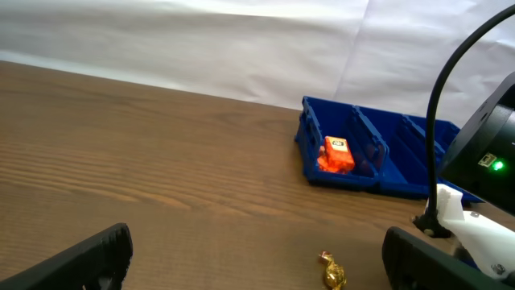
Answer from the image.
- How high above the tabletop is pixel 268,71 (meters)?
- It's 0.081 m up.
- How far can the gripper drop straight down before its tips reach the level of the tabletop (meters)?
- I'd estimate 0.164 m.
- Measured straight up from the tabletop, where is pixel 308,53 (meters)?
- It's 0.135 m up.
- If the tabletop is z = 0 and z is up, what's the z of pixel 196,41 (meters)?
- Its height is 0.116 m.
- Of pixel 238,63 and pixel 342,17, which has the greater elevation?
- It's pixel 342,17.
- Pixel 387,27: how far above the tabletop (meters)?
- Its height is 0.213 m.
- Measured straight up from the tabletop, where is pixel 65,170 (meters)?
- It's 0.000 m up.
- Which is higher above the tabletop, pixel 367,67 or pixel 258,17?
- Pixel 258,17 is higher.
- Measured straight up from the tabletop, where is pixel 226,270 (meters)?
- Its height is 0.000 m.
